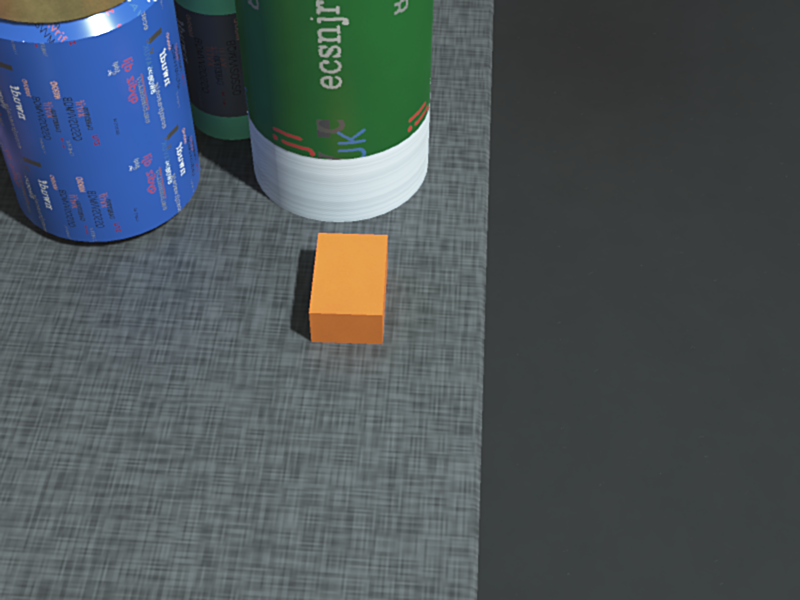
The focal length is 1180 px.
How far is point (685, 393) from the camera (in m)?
1.341
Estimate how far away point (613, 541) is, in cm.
121.5
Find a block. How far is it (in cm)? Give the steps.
Position in the image: (349, 289)
Edges: (312, 286), (385, 290)
Size in the image = √((385 − 312)² + (290 − 286)²) = 73 px
True size ≈ 3.2 cm
Distance = focal length × true size ÷ size in the image = 1180 × 3.2 ÷ 73 = 51.7 cm
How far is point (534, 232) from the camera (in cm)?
150.9
